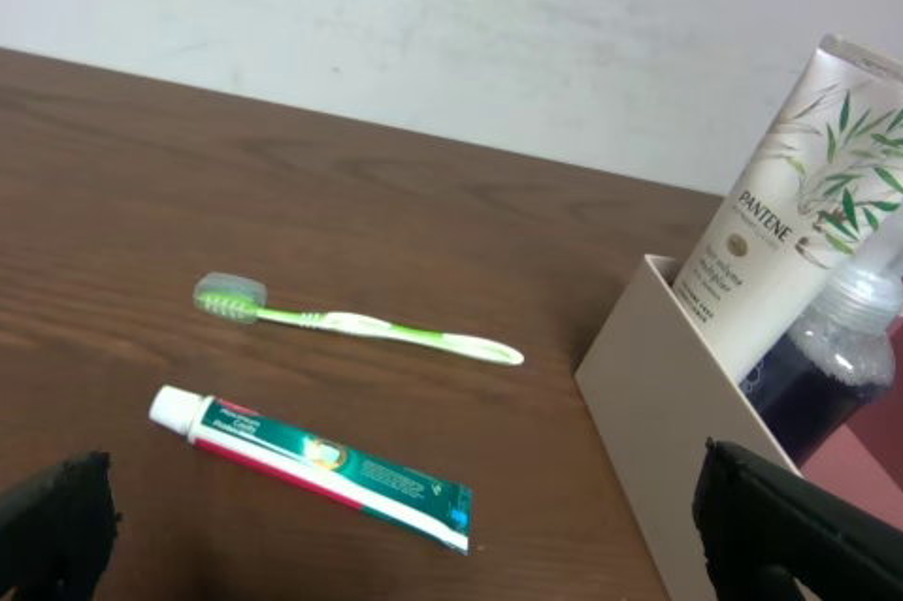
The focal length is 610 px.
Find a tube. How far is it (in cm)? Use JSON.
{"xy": [871, 121], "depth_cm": 22.0}
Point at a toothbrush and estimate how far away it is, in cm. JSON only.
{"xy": [230, 296], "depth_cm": 33.3}
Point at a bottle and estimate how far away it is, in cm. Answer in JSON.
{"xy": [826, 372], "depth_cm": 25.5}
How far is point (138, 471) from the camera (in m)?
0.252
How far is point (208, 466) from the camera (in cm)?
26.1
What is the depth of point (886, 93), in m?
0.217
